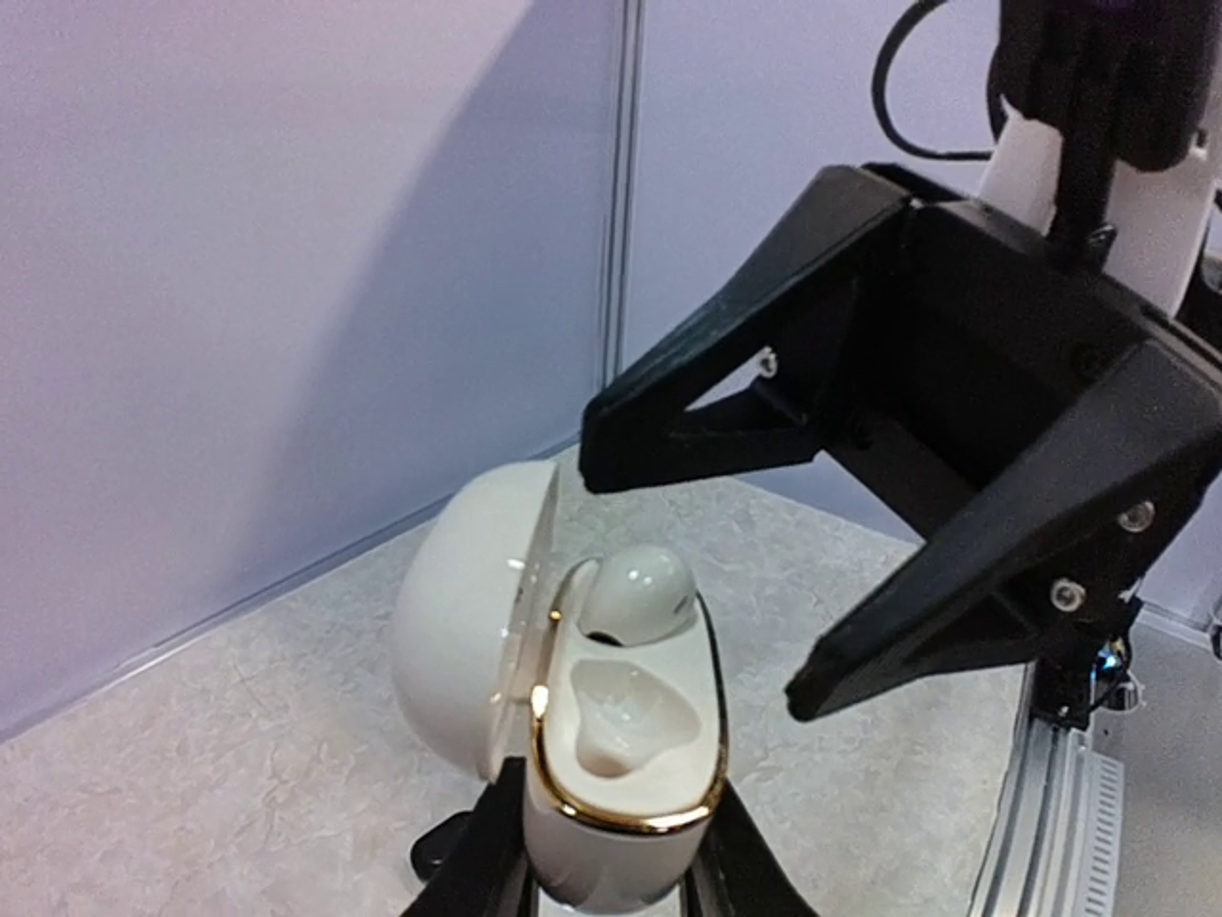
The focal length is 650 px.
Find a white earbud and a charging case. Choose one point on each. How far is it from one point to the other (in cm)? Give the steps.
White earbud: at (642, 591), depth ≈ 8.2 cm
Charging case: at (596, 667), depth ≈ 7.6 cm
Gap across the image ≈ 1.0 cm
Depth gap = 8.2 − 7.6 = 0.6 cm
Total distance = √(gap across the image² + depth gap²) = √(1.0² + 0.6²) = 1.2 cm
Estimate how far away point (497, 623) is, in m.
0.071
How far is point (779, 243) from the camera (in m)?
0.112
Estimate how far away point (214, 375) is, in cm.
54.3
